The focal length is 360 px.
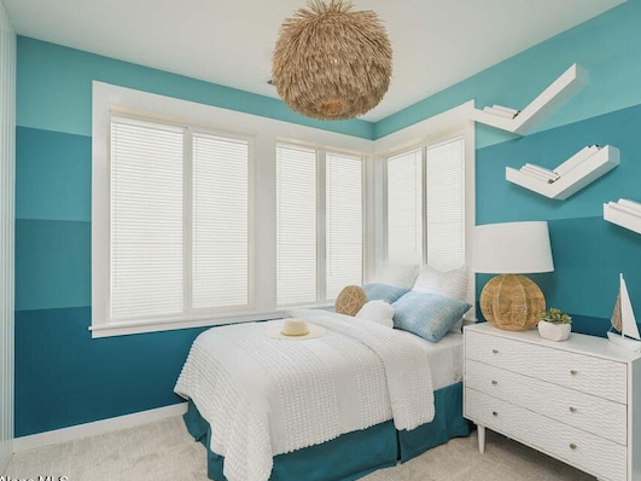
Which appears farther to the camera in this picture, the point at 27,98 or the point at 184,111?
the point at 184,111

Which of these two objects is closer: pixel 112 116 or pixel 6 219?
pixel 6 219

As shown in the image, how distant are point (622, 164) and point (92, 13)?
3398 millimetres

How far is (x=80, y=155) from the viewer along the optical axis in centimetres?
272

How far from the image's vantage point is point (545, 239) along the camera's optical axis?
7.28 feet

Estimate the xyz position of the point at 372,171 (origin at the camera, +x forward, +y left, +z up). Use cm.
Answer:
(421, -60, 80)

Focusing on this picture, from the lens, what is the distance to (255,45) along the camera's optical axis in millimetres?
2693

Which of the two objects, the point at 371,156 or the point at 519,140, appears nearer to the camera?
the point at 519,140

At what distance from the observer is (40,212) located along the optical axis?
102 inches

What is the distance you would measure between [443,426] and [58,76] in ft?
12.1

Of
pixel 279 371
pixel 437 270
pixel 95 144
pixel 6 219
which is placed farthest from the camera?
pixel 437 270

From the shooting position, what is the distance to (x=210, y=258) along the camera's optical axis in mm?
3268

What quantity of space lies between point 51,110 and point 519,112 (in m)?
3.36

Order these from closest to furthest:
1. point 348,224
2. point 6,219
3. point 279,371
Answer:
point 279,371 < point 6,219 < point 348,224

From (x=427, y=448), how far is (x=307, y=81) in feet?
7.73

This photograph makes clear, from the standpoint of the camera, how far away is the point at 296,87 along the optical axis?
1.65m

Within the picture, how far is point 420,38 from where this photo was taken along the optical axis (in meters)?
2.56

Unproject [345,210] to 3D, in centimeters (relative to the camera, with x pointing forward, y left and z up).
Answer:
(410, -29, 33)

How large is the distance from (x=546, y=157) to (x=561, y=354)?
1363mm

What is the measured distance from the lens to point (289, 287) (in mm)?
3696

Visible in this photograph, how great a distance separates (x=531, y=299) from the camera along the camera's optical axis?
2277 millimetres

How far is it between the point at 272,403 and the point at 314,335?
75cm

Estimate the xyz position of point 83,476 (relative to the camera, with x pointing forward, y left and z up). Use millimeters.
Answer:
(2138, 1395, -1394)
